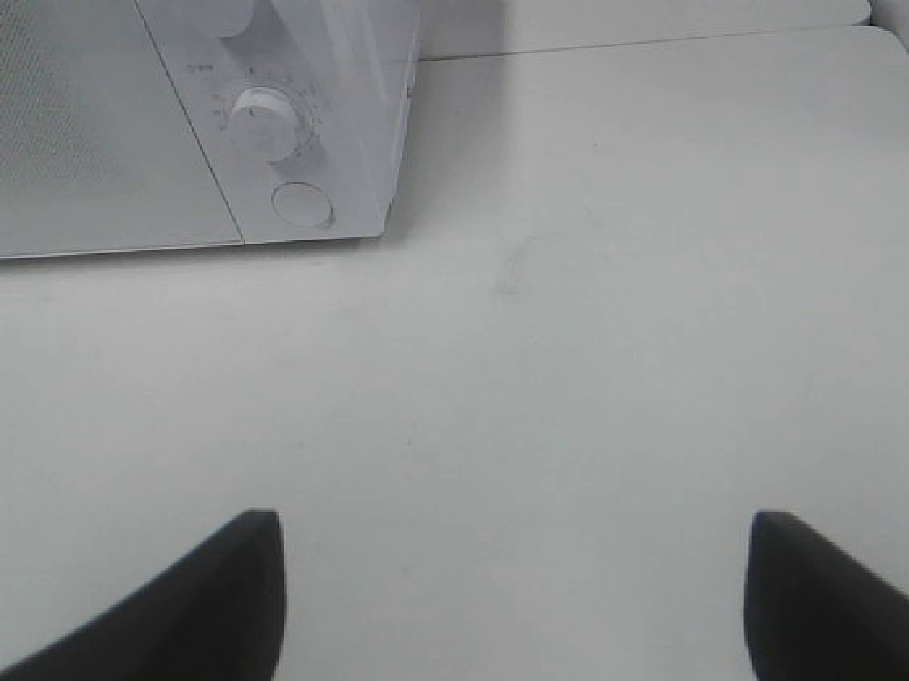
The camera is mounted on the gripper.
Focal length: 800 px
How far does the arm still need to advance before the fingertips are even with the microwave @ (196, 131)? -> I'd say 38.1 centimeters.
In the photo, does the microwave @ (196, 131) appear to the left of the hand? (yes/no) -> yes
